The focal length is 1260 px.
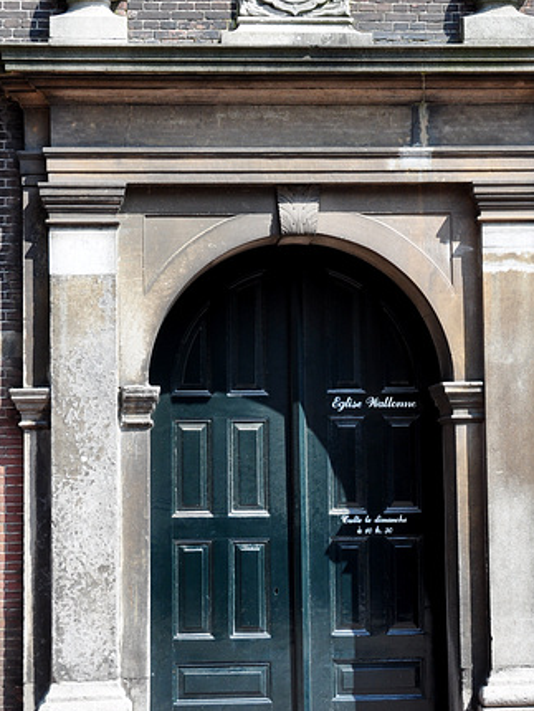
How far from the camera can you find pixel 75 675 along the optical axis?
24.8 feet

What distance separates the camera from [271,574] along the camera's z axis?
812cm

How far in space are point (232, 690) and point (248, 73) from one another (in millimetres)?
3867

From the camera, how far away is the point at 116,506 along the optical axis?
7.64m

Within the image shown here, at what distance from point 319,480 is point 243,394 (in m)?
0.74

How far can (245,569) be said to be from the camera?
319 inches

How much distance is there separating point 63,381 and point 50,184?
1.19 meters

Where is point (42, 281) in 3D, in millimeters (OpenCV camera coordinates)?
(-1390, -455, 7825)

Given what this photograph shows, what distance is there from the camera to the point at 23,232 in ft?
25.6

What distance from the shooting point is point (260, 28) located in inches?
308

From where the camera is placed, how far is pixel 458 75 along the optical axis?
767cm

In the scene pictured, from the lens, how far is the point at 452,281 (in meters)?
7.88

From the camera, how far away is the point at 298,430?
814 cm

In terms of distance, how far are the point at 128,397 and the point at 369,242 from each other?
1773 mm

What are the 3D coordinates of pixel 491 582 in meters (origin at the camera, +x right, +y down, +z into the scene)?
(1.37, 1.38, 7.69)

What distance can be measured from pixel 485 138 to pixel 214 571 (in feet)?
10.6

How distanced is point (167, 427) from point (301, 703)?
195cm

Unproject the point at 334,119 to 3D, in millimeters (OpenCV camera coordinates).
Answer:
(420, -1462, 7802)
